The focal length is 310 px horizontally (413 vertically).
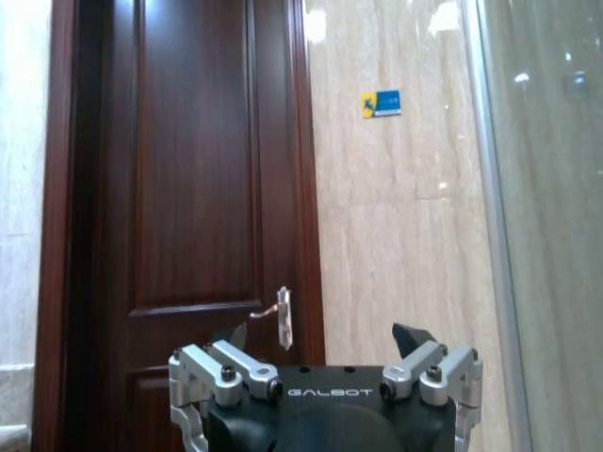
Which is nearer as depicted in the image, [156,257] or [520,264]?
[520,264]

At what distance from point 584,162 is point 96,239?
151.6 cm

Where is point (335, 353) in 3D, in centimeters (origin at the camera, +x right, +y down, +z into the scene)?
(8.7, 26.5, 88.9)

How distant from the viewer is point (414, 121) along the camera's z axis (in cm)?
97.0

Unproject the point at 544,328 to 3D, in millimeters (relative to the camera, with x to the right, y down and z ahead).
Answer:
(661, 201, 847)

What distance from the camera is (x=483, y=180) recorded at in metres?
0.937

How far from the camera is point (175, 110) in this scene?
1073 millimetres

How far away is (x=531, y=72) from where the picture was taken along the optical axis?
3.039ft

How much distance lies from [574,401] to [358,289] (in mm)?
608

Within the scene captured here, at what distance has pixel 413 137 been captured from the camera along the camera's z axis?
0.963 meters

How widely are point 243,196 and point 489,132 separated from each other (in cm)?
78.8

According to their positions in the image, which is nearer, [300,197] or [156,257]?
[300,197]

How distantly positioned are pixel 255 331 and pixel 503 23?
41.98 inches

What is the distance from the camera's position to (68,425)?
2.891 feet

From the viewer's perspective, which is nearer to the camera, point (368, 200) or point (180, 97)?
point (368, 200)

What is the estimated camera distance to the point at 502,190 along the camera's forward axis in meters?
0.902

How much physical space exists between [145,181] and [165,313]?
344 millimetres

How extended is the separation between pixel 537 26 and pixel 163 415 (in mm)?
1472

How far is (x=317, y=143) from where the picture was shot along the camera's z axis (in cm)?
96.2

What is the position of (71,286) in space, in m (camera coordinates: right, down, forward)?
(-0.709, 0.125, 0.919)

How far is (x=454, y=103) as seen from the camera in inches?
38.40
